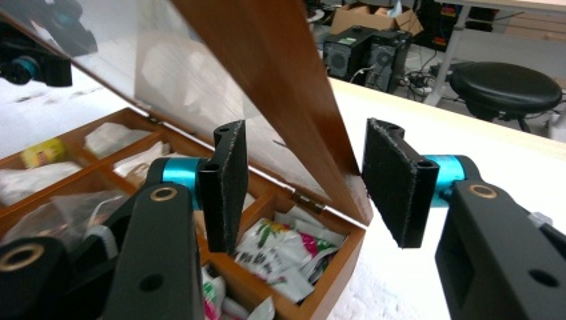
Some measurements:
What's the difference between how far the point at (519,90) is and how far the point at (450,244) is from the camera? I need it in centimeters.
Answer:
79.4 centimetres
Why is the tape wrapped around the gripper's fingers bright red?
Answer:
It's not red; it's turquoise blue.
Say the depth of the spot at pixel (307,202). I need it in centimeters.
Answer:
19.4 centimetres
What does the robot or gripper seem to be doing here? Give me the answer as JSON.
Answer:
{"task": "opening or closing the lid of a wooden compartment box"}
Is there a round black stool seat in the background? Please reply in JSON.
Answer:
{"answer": "yes"}
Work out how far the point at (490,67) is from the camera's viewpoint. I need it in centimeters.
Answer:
100.5 centimetres
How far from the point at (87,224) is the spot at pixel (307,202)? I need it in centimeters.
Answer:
14.6 centimetres
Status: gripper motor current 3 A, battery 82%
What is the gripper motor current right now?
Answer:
3 A
